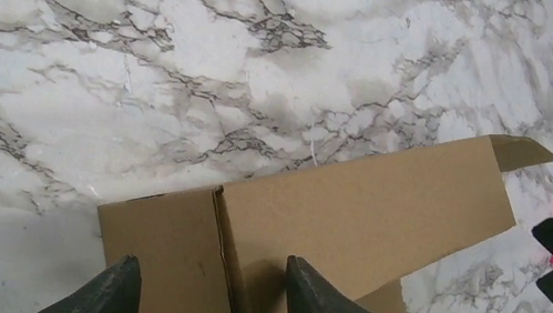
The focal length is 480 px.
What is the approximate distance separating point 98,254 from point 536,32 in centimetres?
57.0

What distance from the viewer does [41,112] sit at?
0.19 metres

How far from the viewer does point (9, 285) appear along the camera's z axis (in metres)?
0.18

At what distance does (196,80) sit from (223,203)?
125 mm

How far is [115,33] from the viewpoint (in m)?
0.22

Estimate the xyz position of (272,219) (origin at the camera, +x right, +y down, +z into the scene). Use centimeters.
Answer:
(-0.2, 2.0, 15.0)

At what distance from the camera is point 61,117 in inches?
7.85

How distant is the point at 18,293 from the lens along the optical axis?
0.585 ft

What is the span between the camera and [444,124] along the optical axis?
42.5 centimetres

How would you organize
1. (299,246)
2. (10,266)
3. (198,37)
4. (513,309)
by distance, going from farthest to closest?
(513,309) > (198,37) > (10,266) > (299,246)

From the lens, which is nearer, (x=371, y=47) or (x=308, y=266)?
(x=308, y=266)

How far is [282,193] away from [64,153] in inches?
4.02

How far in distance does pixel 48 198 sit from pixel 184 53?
10.1 centimetres

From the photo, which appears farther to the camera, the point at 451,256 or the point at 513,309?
the point at 513,309

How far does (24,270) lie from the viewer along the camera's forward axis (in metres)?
0.18

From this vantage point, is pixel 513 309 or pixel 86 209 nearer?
pixel 86 209

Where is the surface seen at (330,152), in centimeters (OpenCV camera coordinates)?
(3.5, -0.2, 31.8)

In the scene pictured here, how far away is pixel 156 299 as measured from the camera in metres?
0.17

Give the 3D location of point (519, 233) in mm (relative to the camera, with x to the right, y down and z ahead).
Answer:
(252, 81, 516)

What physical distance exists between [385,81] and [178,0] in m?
0.18

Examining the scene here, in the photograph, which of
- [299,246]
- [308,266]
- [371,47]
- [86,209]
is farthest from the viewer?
[371,47]

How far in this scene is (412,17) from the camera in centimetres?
40.5

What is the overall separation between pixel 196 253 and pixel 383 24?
0.918ft
